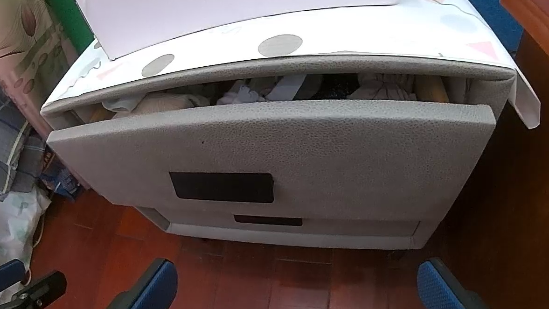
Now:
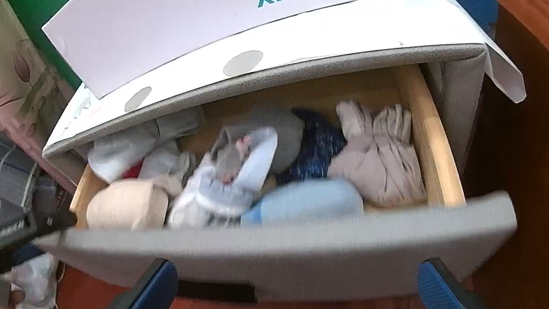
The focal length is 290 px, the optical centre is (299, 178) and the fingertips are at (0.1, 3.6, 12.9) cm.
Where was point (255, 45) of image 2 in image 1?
[292, 30]
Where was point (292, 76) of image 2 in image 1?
[331, 67]
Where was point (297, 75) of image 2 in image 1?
[337, 67]
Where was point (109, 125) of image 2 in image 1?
[122, 88]
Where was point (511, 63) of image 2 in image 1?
[532, 91]
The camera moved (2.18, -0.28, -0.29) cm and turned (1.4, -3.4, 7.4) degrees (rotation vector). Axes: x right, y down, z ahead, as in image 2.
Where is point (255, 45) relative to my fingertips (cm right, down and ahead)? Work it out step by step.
Same point in image 1: (292, 30)
Lens distortion: large, but it mostly cancels out here
Without the rotation = (292, 30) rotated by (-1.4, 3.4, -7.4) degrees = (291, 40)
Disparity in x = 291 - 255 = 36 px
Pixels from centre = 291 - 299 = -8 px
Depth = (focal length · move right - pixels from centre · move ahead) / disparity = (290 · 2.18 - (-8) · (-0.29)) / 36 = (632.2 - 2.32) / 36 = 629.88 / 36 = 17.5 cm
Right of the camera ≈ -2.9 cm
Down from the camera ≈ -8.7 cm
From the fingertips = (right, down, depth) - fingertips = (-2.9, -8.7, 17.5) - (0.1, 3.6, 12.9) = (-3.0, -12.3, 4.6) cm
Between the fingers? no
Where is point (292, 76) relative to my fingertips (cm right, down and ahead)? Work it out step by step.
Same point in image 1: (331, 67)
Lens distortion: small
Without the rotation = (331, 67) rotated by (-1.4, 3.4, -7.4) degrees = (334, 70)
Disparity in x = 334 - 292 = 42 px
Pixels from centre = 334 - 299 = 35 px
Depth = (focal length · move right - pixels from centre · move ahead) / disparity = (290 · 2.18 - 35 · (-0.29)) / 42 = (632.2 - (-10.15)) / 42 = 642.35 / 42 = 15.3 cm
Right of the camera ≈ -0.4 cm
Down from the camera ≈ -5.6 cm
From the fingertips = (right, down, depth) - fingertips = (-0.4, -5.6, 15.3) - (0.1, 3.6, 12.9) = (-0.5, -9.2, 2.4) cm
Between the fingers? no
